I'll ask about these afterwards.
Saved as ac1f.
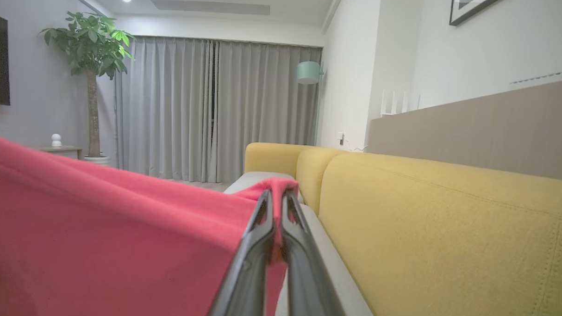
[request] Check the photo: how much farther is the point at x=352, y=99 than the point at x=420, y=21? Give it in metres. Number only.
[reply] 0.37
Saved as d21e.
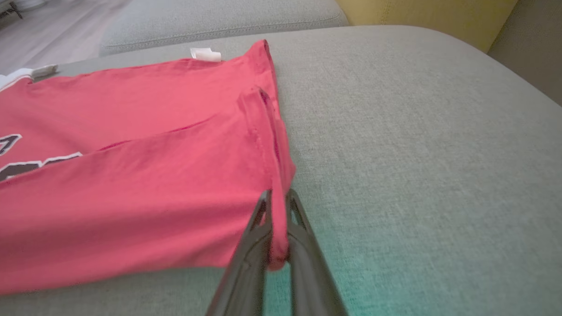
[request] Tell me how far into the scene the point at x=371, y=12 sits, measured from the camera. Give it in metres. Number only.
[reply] 0.49
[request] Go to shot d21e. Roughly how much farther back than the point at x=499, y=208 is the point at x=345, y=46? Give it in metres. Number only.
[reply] 0.16
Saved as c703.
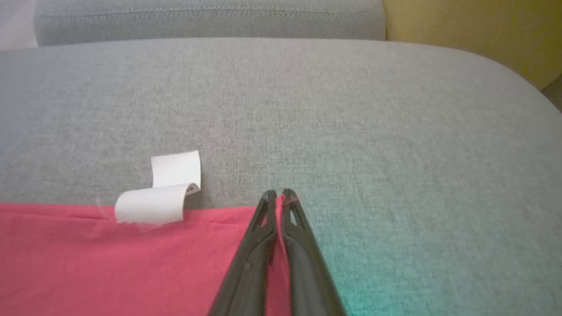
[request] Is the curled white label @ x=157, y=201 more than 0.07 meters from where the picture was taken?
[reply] yes
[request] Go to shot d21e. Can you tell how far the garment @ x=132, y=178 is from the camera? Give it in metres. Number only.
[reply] 0.13
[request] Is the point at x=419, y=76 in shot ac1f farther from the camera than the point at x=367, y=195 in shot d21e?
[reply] yes
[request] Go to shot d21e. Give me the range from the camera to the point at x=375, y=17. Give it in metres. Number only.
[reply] 0.49
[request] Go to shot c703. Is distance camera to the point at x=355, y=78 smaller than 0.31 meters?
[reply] yes
